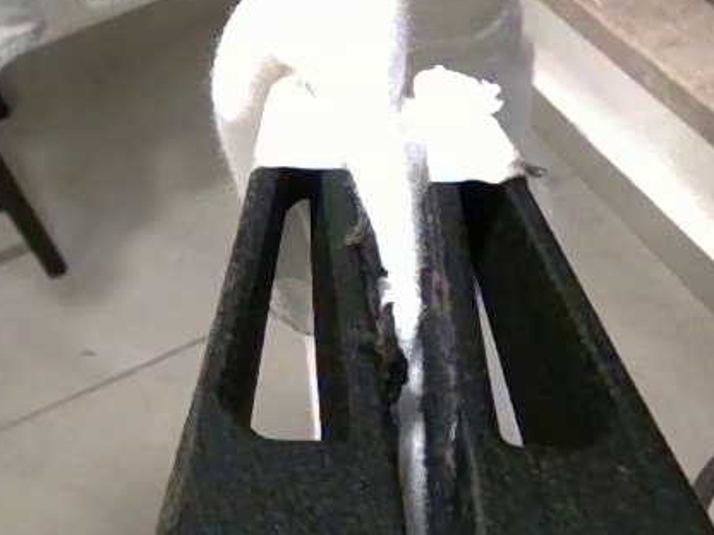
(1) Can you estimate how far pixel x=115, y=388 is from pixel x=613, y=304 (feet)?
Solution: 1.8
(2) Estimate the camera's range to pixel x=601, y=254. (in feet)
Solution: 4.1
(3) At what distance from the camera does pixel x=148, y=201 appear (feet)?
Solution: 4.7
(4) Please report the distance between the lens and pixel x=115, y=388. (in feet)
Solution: 4.0
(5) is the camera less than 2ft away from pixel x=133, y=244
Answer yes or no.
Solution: no
